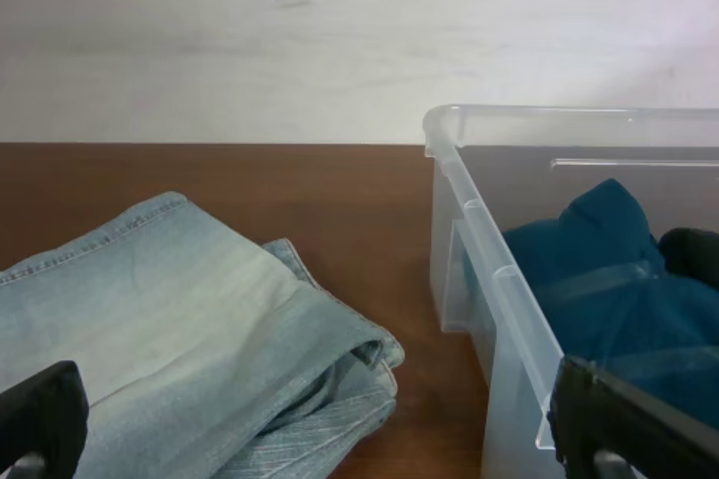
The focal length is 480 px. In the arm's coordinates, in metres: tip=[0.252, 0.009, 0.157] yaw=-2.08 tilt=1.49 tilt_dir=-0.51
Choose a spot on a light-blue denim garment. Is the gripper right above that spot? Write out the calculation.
Light-blue denim garment: at (234, 367)
Spot straight below the gripper: below the image
Gap right in the image: about -0.047 m
Gap up in the image: about 0.121 m
Image right, in the arm's axes = (cos(yaw), sin(yaw)) = (cos(-2.08), sin(-2.08)) = (-0.487, -0.873)
Image up, in the arm's axes = (-sin(yaw), cos(yaw)) = (0.873, -0.487)
Move = gap right * image right + gap up * image up = -0.047 * (-0.487, -0.873) + 0.121 * (0.873, -0.487) = (0.129, -0.018) m
New position = tip + move = (0.252, 0.009) + (0.129, -0.018) = (0.381, -0.009) m
Length of the move = sqrt(0.129^2 + (-0.018)^2) = 0.130 m
Lined up (within 0.02 m)? 0.130 >= 0.02, so no
